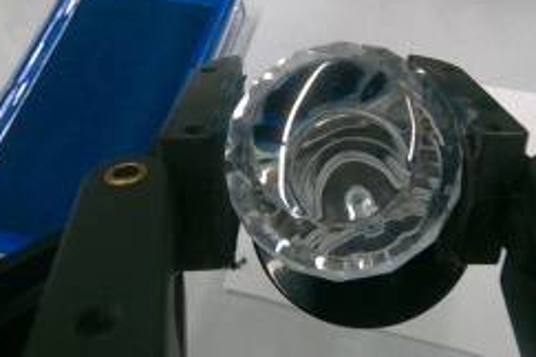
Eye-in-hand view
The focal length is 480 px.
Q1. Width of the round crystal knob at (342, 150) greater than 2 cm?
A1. yes

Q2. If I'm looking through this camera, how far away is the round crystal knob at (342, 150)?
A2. 88 mm

